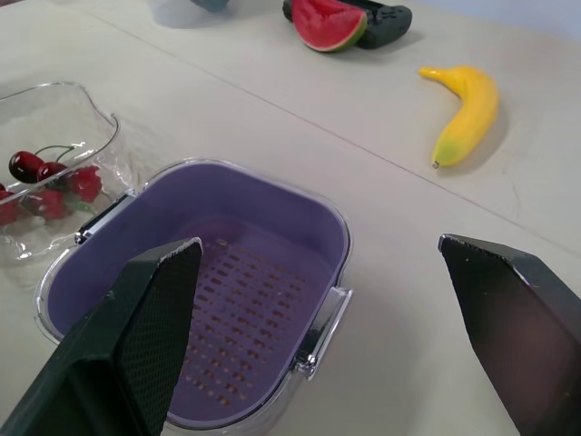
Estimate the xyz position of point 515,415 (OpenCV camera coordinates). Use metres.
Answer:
(0.045, 0.039, 0.070)

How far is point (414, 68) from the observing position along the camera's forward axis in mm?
462

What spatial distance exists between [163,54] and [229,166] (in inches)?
15.04

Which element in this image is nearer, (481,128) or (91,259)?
(91,259)

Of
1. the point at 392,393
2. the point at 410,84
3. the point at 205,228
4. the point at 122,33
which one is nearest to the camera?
the point at 392,393

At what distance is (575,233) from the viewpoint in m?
0.282

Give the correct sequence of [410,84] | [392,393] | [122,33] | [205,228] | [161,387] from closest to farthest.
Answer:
1. [161,387]
2. [392,393]
3. [205,228]
4. [410,84]
5. [122,33]

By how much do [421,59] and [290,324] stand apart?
41.5 centimetres

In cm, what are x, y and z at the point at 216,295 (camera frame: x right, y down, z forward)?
(-5.2, 5.3, 25.3)

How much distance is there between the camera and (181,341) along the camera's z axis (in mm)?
81

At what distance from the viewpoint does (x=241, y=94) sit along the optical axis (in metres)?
0.448

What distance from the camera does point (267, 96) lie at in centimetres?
44.1

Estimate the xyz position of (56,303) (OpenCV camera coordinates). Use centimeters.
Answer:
(-12.6, 4.5, 19.2)

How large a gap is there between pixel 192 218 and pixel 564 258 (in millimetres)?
289

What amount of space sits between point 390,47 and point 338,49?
8.0 cm

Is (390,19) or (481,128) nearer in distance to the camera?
(481,128)

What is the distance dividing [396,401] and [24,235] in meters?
0.331

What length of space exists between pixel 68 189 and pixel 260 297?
0.219m

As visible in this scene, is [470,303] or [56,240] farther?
[56,240]

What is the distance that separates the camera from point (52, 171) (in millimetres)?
335

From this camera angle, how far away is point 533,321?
0.065 m

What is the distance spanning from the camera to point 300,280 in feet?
0.824

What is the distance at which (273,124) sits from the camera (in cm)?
40.2
